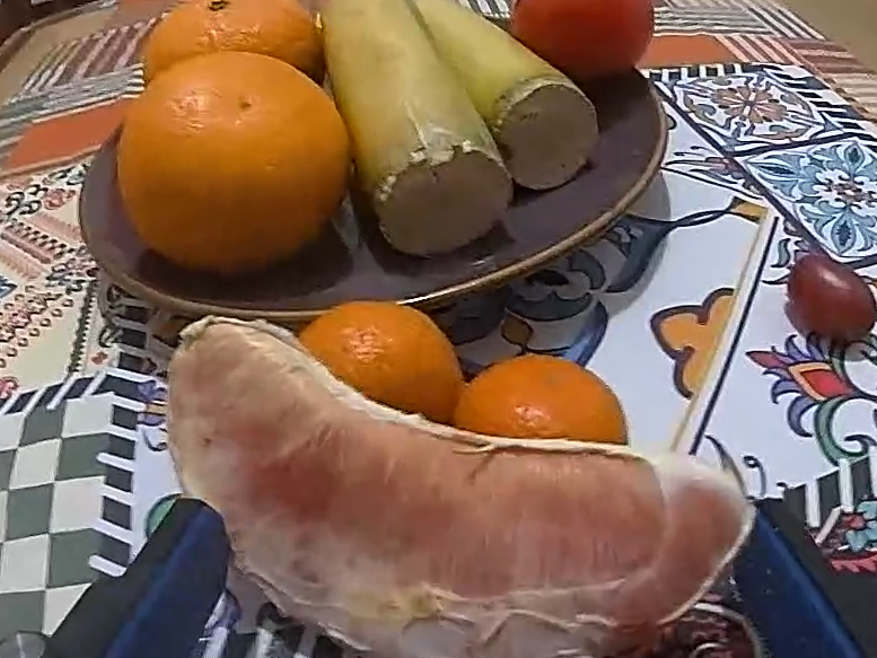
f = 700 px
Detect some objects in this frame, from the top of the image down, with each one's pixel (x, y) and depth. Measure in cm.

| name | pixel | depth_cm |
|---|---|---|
| large orange fruit | [228, 163] | 15.2 |
| dark brown plate | [350, 261] | 18.6 |
| large orange fruit | [394, 354] | 12.9 |
| large orange fruit | [531, 396] | 12.4 |

